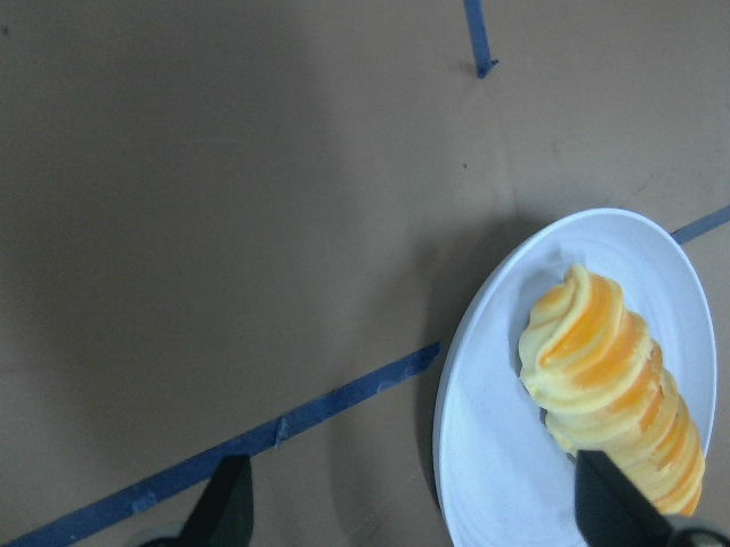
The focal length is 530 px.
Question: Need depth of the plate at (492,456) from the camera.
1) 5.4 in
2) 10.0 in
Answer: 2

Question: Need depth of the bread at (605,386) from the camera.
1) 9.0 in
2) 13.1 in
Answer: 1

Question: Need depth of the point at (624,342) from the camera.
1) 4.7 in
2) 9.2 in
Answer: 2

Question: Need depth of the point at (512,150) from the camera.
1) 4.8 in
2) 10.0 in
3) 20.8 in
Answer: 2

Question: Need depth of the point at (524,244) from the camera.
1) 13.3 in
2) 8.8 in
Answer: 2

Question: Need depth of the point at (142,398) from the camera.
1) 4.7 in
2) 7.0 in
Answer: 2

